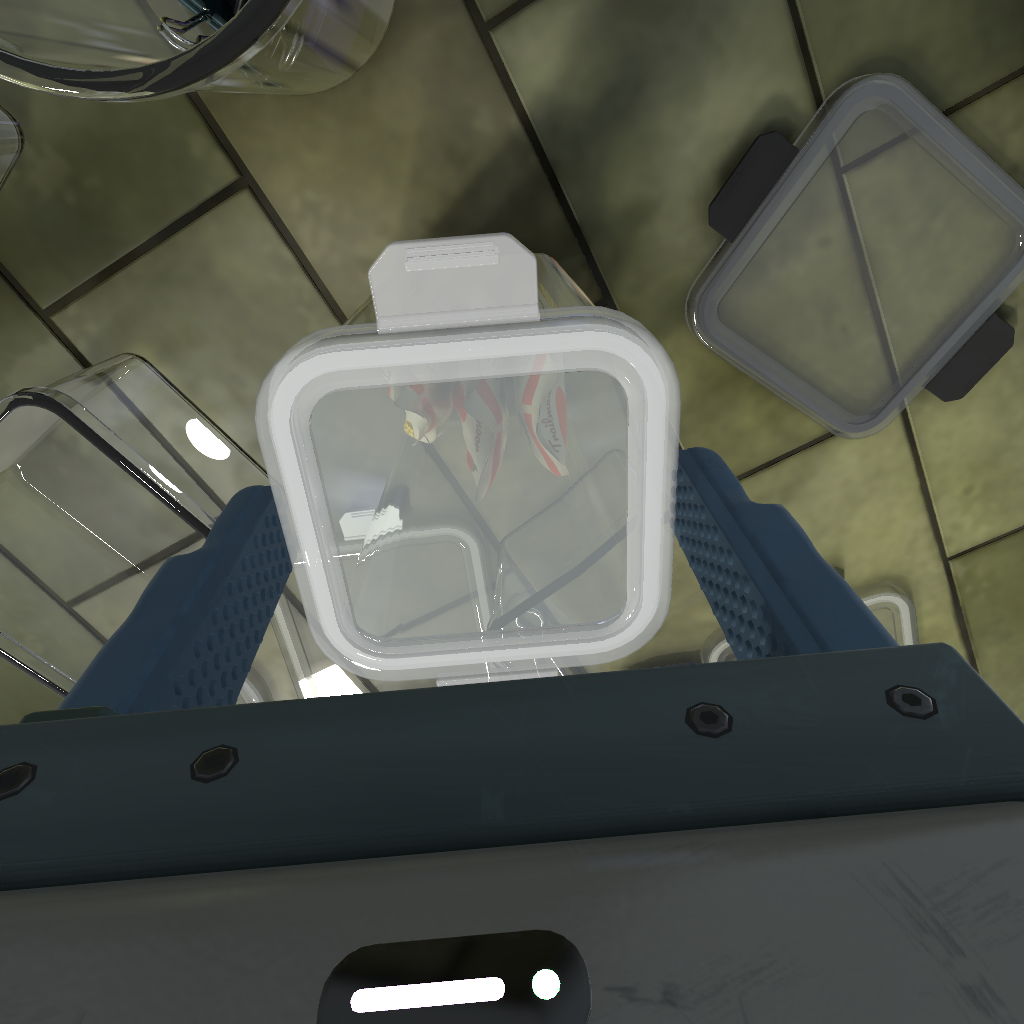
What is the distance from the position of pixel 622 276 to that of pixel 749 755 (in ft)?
0.817

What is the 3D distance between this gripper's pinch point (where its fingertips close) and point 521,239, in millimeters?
154

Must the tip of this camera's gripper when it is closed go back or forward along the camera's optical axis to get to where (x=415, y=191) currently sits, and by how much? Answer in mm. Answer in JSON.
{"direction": "forward", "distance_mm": 100}

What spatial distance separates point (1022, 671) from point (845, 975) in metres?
0.451

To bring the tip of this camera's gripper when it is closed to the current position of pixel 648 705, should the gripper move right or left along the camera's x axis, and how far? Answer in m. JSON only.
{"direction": "right", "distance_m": 0.022}

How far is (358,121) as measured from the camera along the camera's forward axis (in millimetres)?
252

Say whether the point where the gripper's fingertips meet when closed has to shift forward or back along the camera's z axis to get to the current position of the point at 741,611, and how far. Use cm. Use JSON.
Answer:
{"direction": "back", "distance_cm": 4.6}

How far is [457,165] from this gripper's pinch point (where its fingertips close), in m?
0.162

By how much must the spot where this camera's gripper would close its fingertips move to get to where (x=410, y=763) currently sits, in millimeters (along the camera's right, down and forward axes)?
(-2, 27, -96)

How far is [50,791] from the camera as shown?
0.068 metres

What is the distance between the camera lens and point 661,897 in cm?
5.4

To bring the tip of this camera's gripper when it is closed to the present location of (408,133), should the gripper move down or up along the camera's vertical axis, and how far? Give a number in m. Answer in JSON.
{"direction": "up", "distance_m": 0.138}

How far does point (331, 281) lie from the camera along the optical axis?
278mm

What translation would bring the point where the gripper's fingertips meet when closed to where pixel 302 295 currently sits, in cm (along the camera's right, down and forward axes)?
(-7.8, -8.7, 11.7)

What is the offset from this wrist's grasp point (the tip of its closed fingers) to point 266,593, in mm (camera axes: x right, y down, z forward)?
(-43, 19, -21)

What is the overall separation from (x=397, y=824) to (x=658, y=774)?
0.080 ft

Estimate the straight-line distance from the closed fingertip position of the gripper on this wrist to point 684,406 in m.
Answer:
0.177

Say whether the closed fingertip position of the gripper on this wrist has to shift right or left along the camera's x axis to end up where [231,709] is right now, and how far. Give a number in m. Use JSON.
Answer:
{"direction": "left", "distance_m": 0.024}

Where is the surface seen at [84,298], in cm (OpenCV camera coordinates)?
(-17.3, -8.6, 27.7)

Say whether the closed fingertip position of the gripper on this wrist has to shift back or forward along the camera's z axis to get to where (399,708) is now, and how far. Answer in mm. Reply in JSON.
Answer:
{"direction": "back", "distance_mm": 89}
